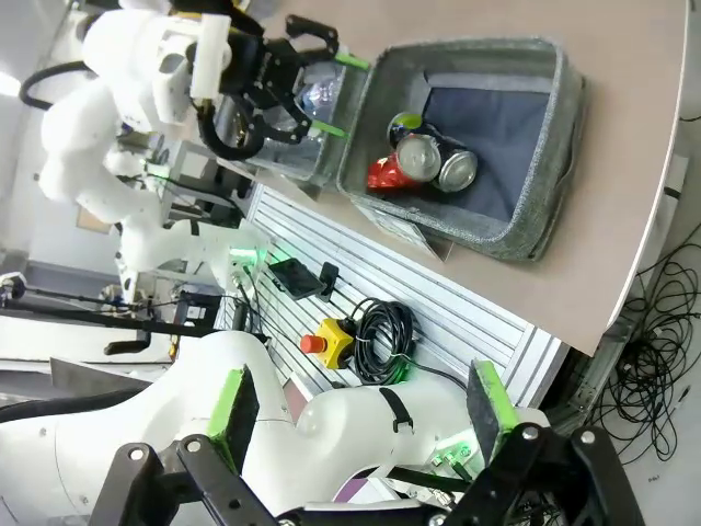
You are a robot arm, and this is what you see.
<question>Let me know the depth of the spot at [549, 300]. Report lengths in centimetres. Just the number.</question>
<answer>37.4</answer>
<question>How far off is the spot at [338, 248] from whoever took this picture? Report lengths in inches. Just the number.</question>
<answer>34.9</answer>
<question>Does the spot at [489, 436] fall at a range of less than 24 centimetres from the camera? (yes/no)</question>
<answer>Yes.</answer>
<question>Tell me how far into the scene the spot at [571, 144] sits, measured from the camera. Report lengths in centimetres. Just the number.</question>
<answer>34.9</answer>
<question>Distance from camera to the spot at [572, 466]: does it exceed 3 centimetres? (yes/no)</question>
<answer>Yes.</answer>
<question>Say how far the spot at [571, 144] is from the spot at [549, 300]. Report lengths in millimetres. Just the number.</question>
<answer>164</answer>
